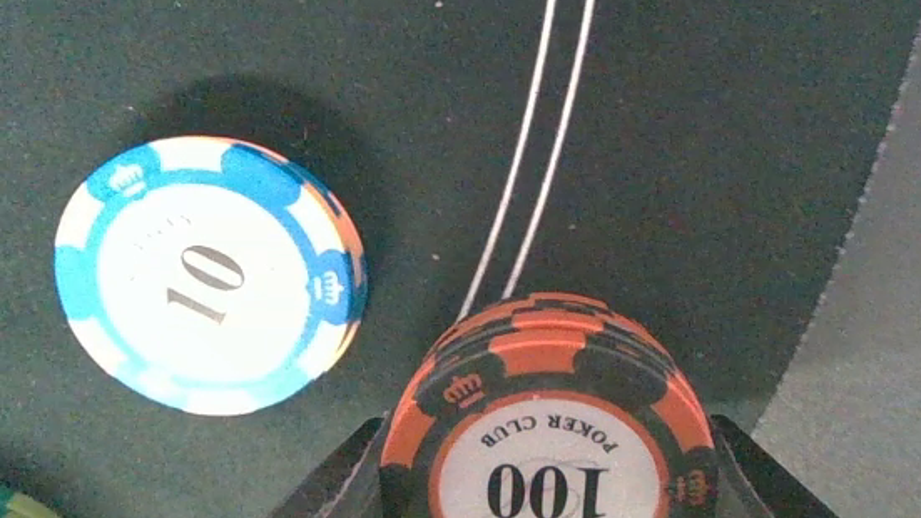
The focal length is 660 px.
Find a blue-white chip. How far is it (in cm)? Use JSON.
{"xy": [213, 283], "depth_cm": 8.9}
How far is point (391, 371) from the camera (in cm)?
10.4
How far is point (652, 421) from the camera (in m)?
0.074
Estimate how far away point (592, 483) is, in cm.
7.5
